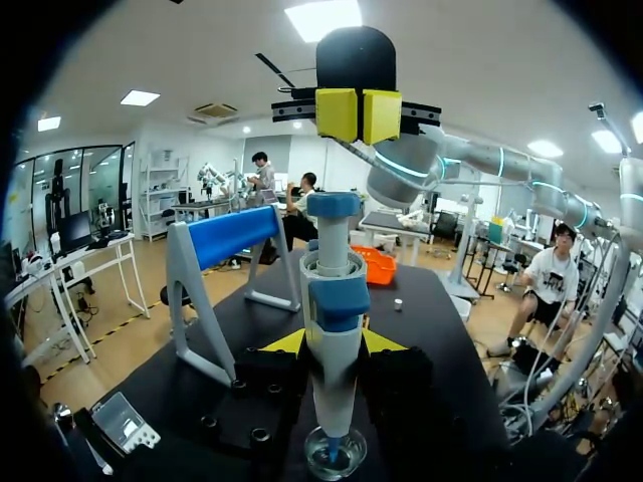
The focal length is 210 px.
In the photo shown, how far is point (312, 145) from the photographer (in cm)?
534.4

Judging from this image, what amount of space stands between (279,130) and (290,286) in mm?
5517

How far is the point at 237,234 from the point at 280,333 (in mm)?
246

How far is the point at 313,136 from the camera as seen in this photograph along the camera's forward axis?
5.26 meters

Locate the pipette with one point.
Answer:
(334, 291)

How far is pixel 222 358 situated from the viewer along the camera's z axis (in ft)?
0.85

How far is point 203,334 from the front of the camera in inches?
15.44

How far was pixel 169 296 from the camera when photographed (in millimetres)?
257

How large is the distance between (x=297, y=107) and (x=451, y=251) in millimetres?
5116

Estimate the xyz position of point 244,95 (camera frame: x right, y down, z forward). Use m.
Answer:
(-1.446, -2.577, 2.609)

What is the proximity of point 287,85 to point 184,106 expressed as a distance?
206.0 cm

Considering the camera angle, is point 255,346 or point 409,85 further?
point 409,85

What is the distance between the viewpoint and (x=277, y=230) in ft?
1.60

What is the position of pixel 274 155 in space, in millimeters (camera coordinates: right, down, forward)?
(-1674, -2821, 5628)

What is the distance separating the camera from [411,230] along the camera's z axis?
2.00 meters

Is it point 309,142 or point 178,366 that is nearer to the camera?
point 178,366

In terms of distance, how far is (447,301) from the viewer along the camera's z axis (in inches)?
25.73

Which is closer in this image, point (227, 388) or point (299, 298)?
point (227, 388)

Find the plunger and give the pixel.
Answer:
[334, 206]
